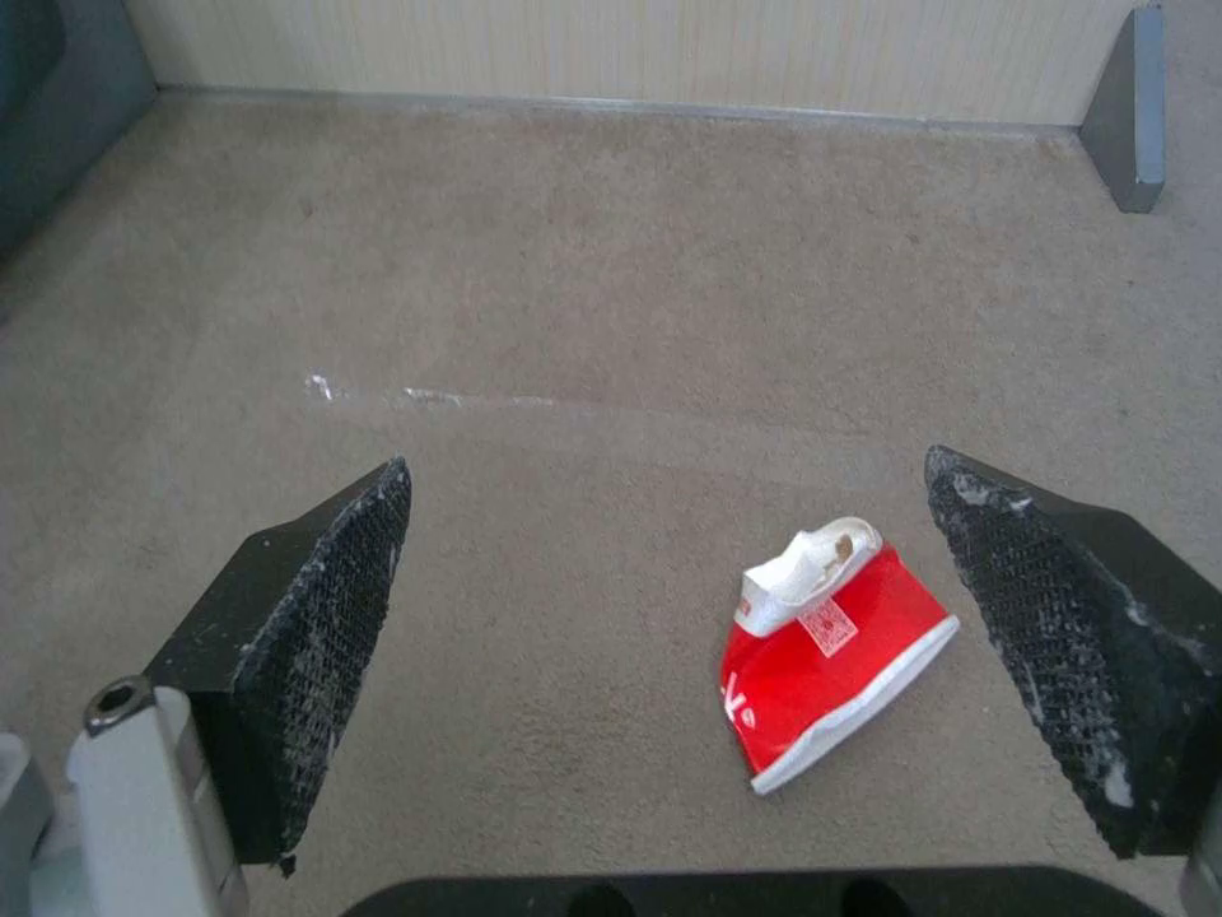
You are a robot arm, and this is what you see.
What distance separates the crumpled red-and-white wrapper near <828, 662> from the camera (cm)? about 38.9 centimeters
